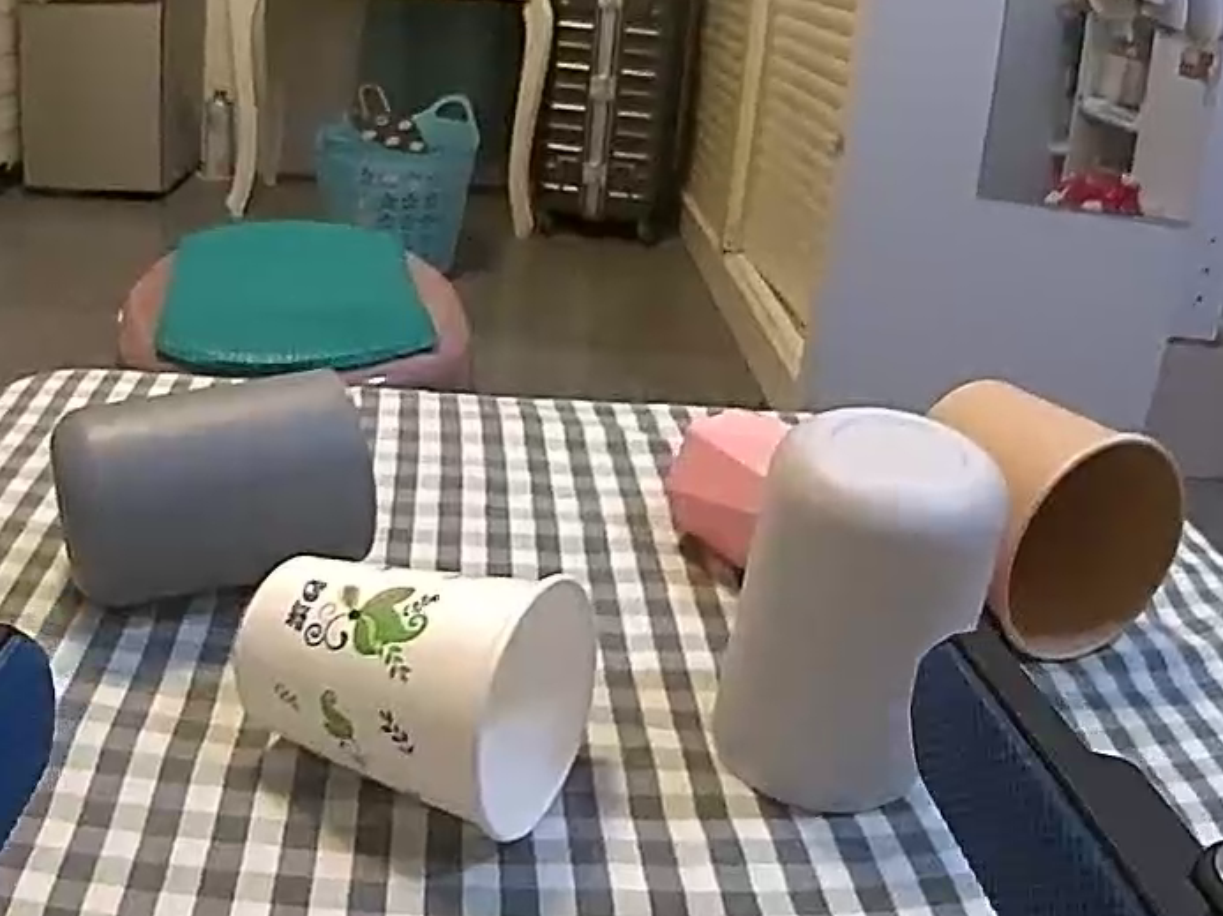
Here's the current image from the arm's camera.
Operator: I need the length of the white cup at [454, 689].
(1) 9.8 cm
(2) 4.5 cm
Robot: (1) 9.8 cm
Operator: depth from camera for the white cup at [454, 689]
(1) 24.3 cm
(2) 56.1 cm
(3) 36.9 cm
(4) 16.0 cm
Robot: (1) 24.3 cm
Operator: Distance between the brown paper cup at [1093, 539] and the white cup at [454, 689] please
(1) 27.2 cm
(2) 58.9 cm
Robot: (1) 27.2 cm
